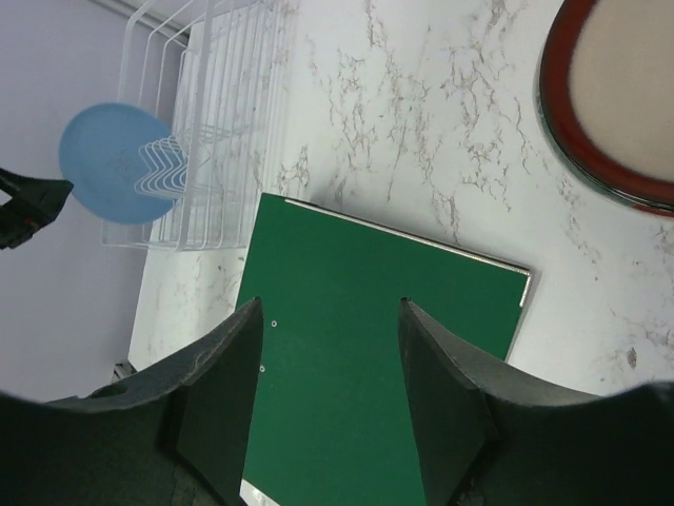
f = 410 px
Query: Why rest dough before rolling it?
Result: To relax the gluten
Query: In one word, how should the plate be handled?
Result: Gently
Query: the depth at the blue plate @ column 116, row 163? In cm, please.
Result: 67.2 centimetres
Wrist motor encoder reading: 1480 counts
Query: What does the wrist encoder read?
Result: 1480 counts
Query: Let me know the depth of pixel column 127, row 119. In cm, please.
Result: 67.7 centimetres
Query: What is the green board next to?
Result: The green board is next to the white wire rack.
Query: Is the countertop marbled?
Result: Yes, the countertop has a marbled pattern.
